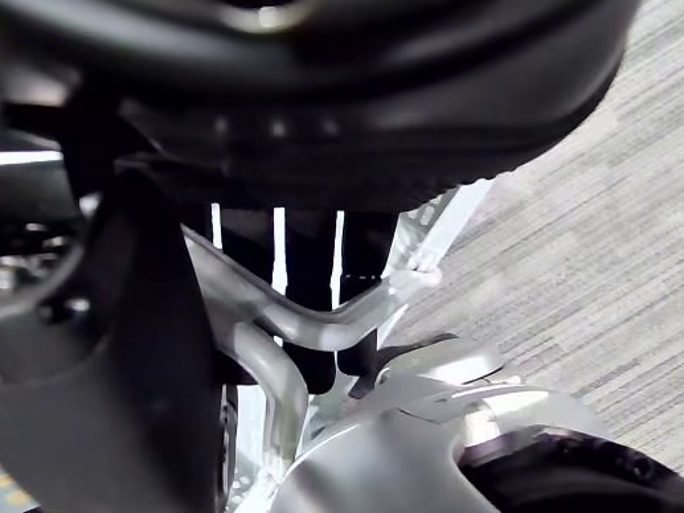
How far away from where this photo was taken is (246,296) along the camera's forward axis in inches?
3.45

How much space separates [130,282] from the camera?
1.92 inches

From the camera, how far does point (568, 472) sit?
89 mm

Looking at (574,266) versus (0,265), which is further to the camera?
(574,266)

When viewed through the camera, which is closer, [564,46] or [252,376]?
[564,46]

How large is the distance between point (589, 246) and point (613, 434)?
29.5 cm

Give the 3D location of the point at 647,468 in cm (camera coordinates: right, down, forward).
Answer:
(6.7, 4.7, 8.8)

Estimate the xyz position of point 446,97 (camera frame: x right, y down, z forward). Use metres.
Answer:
(0.013, -0.020, 0.051)

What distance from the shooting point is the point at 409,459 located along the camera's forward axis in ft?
0.295

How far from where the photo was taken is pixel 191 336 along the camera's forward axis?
0.063 metres

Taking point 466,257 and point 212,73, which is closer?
point 212,73

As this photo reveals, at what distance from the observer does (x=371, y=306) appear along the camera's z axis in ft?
0.344

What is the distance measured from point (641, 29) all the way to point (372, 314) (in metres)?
0.802

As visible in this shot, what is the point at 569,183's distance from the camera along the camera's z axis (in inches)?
25.62

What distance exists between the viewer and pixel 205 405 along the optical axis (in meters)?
0.069

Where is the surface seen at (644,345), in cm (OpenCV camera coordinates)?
(46.6, 13.8, 63.1)

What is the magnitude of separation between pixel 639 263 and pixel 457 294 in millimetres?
277

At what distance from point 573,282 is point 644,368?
168 millimetres

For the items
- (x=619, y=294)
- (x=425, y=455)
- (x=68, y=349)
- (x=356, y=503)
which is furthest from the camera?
(x=619, y=294)

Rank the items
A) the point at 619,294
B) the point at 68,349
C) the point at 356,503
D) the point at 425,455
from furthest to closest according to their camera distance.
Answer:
the point at 619,294 > the point at 356,503 > the point at 425,455 > the point at 68,349

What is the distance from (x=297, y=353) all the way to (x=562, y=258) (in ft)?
2.136

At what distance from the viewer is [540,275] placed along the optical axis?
2.131ft

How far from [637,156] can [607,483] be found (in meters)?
0.717
